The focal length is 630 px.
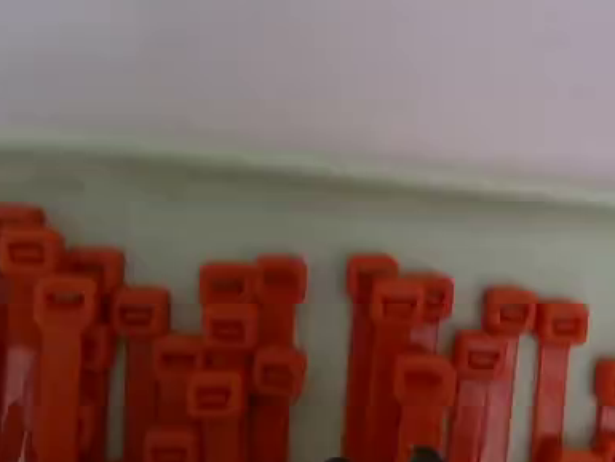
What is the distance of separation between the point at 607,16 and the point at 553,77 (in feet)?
0.059

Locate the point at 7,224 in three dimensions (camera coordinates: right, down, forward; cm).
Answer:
(-5.1, -0.1, 11.4)

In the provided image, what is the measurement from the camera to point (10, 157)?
115 millimetres

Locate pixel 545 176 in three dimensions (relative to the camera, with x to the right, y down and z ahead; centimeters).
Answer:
(4.7, -1.1, 11.9)

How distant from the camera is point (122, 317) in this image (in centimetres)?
11.1

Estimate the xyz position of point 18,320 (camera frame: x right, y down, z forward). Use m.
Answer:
(-0.047, 0.015, 0.108)

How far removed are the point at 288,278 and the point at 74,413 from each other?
0.041m

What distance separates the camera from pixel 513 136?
121mm

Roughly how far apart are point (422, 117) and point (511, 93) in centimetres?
1.9

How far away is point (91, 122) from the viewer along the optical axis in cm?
12.2

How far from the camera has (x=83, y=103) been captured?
123 mm

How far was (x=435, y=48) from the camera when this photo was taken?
0.406 ft

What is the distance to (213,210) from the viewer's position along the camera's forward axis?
0.378 ft

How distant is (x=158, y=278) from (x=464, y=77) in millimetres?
70

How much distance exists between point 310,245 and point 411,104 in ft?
0.114

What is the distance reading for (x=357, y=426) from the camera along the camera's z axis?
110mm

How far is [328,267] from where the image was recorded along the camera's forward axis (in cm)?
11.5

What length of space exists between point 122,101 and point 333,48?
0.041 m
